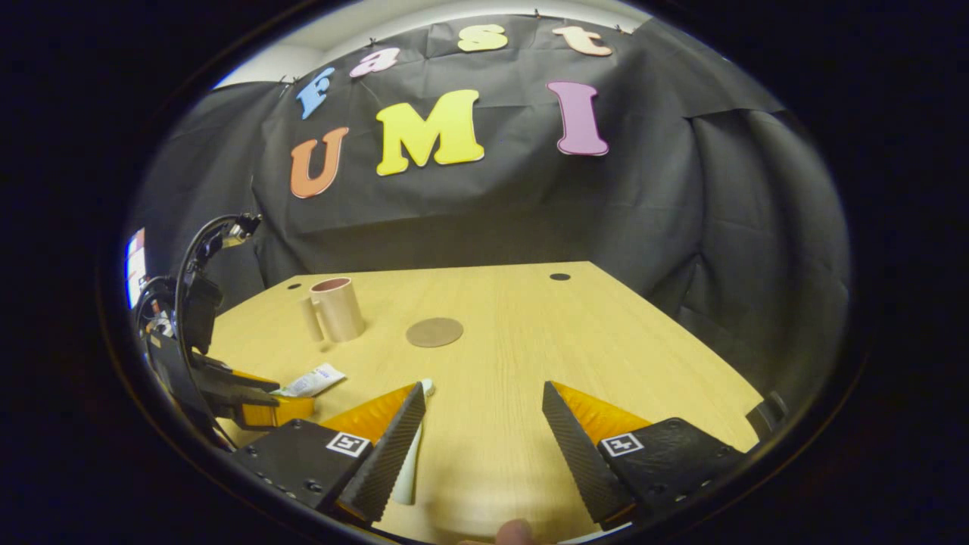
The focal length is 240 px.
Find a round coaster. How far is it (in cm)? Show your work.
Location: (435, 331)
Endpoints: (407, 337), (463, 327)
Span in the image = sqrt((463 - 407)**2 + (337 - 327)**2) = 57 px
True span ~ 9.5 cm
Distance = focal length * true span / span in the image = 240 * 9.5 / 57 = 40.0 cm
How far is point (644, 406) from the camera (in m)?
0.18
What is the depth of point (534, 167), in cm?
59.9
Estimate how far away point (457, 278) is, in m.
0.65
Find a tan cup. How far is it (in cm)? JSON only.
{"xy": [331, 307], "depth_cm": 32.9}
